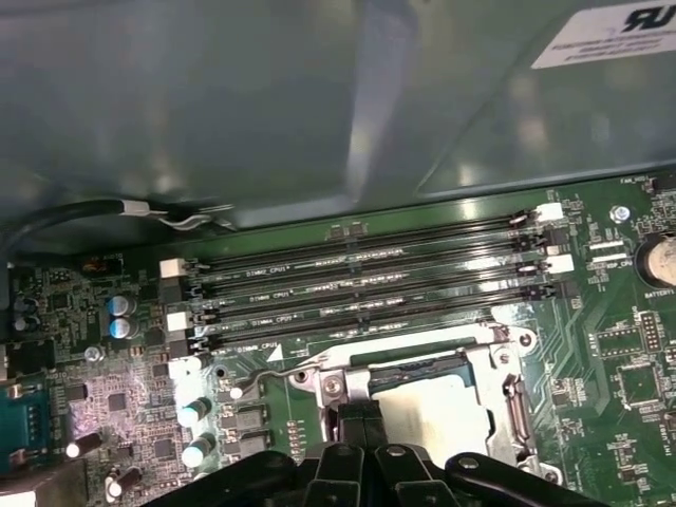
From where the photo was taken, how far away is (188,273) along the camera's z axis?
161 millimetres

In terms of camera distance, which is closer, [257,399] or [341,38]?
[341,38]

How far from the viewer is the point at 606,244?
0.179 m

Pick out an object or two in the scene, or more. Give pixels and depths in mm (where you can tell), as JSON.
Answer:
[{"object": "thin wire locking lever", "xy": [254, 380]}, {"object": "case wall", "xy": [317, 105], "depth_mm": 86}, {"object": "cpu", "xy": [433, 413], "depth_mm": 163}]

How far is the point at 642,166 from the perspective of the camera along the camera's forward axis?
0.178m

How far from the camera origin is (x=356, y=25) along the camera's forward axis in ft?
0.203

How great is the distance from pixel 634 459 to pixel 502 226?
0.360 ft

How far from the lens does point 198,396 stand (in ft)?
0.555

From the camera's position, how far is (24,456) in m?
0.158

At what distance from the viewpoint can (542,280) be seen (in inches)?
6.54

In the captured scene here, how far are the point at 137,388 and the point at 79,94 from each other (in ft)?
0.433

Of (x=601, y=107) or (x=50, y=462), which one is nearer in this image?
(x=601, y=107)

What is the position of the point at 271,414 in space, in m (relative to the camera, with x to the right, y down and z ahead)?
(-0.026, 0.063, 0.169)

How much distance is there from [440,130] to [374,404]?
0.102m

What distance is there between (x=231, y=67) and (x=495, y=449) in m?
0.163

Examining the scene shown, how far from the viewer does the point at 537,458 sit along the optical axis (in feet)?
0.542

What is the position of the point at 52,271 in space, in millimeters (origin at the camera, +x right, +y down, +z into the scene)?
(-119, 6, 174)

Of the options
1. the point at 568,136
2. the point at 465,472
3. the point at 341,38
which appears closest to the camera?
the point at 341,38
